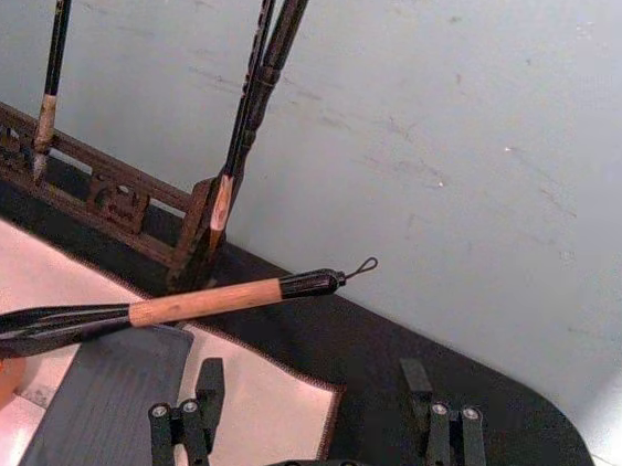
Question: is the camera less than 11 cm away from the brush seen at (x=197, y=300)
Write 1 for yes and 0 for no.
Answer: 0

Question: Tell me if point (x=11, y=339) is farther away than point (x=438, y=203). Write 1 for yes and 0 for no.
Answer: 0

Question: So how far away from us is point (x=335, y=22) in this picture? Measure in cm. Roughly is fine.
Answer: Approx. 39 cm

Question: For this image, determine the depth of point (x=318, y=67). Measure in cm. Roughly is fine.
Answer: Approx. 41 cm

Question: How far away does point (x=445, y=94) sit from the point where this was shot? Measure in cm. Roughly is fine.
Answer: Approx. 39 cm

Question: Answer this for the image: point (x=537, y=390) closer to the camera than point (x=368, y=360)? Write 1 for yes and 0 for no.
Answer: 0

